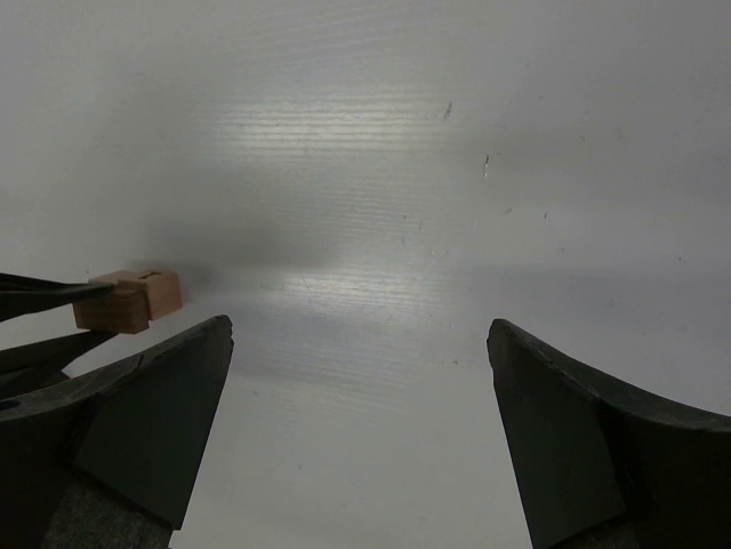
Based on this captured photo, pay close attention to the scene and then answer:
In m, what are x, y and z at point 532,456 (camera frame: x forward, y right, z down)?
(0.107, 0.038, 0.044)

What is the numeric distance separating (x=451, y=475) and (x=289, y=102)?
26.9cm

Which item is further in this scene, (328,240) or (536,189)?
(328,240)

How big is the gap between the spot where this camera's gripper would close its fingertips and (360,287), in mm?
146

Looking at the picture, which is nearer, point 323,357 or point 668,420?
point 668,420

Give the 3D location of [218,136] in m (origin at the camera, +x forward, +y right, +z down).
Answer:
(0.304, -0.106, -0.092)

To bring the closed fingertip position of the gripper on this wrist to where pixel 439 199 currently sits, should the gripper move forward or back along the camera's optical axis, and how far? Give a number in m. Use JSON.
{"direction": "forward", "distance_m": 0.114}

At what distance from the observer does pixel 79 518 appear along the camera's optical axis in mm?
76

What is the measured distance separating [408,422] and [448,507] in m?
0.069

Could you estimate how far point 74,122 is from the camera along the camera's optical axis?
34.5cm

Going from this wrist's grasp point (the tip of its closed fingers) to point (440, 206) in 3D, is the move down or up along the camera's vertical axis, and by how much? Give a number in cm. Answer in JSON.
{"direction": "up", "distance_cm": 5.7}

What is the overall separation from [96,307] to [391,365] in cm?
21.6

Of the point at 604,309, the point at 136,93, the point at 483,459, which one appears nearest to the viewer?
the point at 604,309

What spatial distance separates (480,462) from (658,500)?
0.845ft

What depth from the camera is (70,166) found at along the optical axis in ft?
1.175

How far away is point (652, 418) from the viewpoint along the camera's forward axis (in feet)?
0.224

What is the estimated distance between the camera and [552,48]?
22.5cm

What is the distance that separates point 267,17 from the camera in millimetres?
271

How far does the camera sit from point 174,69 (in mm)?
303

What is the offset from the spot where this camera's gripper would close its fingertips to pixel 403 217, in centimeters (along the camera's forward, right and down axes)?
(12.4, 2.3, -5.1)

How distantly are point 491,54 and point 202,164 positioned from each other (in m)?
0.203

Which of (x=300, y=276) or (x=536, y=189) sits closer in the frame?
(x=536, y=189)

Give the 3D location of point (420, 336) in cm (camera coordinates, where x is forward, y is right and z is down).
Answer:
(28.9, 3.0, 4.1)

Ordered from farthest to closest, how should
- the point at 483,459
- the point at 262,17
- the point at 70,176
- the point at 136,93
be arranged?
the point at 70,176, the point at 136,93, the point at 483,459, the point at 262,17

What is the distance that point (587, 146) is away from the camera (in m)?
0.230

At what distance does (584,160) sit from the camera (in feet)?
0.761
